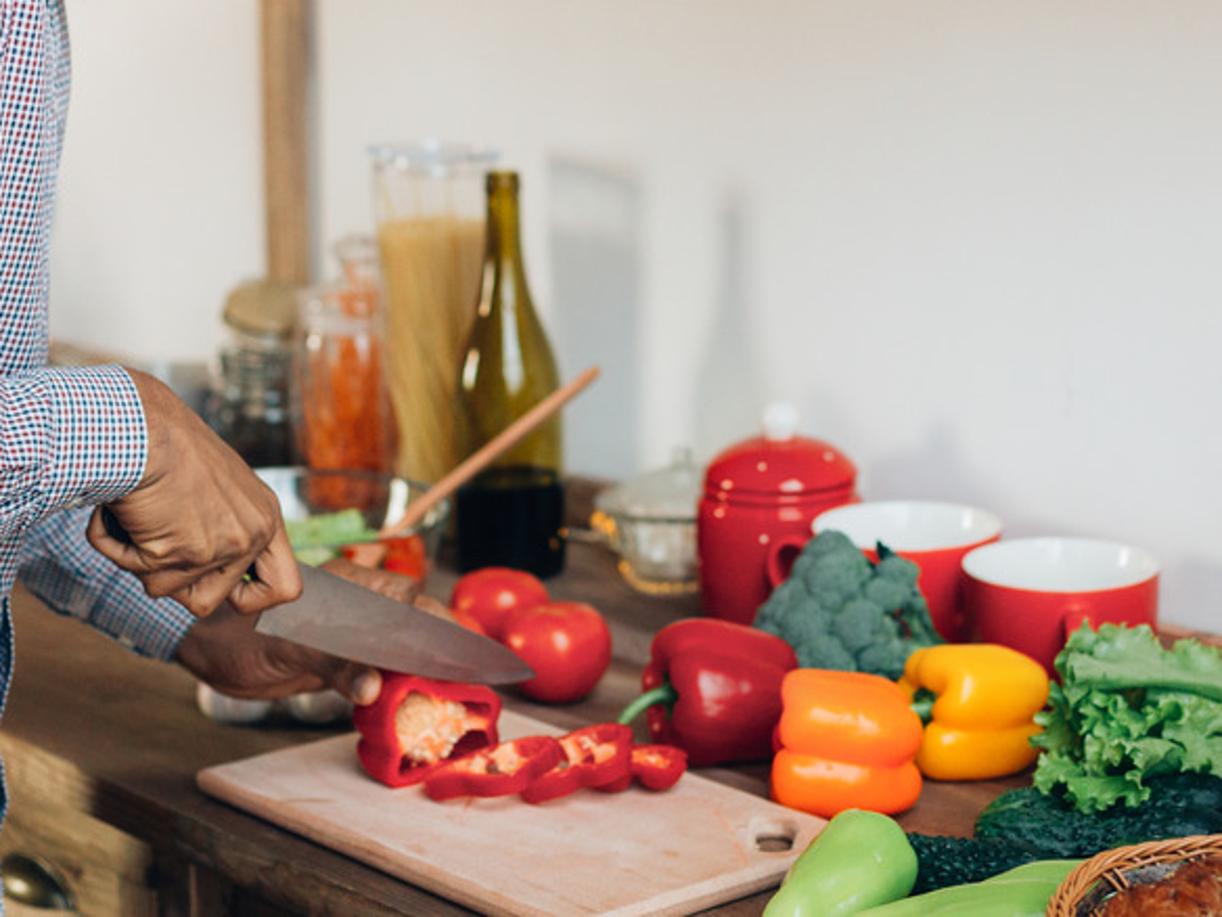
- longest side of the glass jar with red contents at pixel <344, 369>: 0.19 metres.
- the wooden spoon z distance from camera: 1.86 metres.
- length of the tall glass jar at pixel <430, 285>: 0.28 metres.
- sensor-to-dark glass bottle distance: 1.95 metres.
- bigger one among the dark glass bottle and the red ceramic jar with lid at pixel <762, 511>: The dark glass bottle.
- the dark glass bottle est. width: 0.08 metres.
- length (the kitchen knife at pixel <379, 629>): 0.28 metres.
